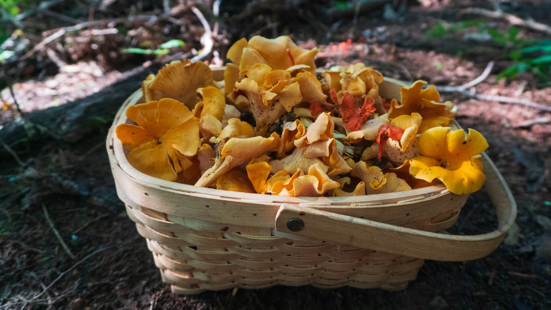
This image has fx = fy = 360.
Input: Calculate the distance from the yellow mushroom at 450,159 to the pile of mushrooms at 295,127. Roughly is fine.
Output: 15 centimetres
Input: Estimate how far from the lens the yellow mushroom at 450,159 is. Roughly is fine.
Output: 34 centimetres
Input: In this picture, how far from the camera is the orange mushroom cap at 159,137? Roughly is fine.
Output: 37 centimetres
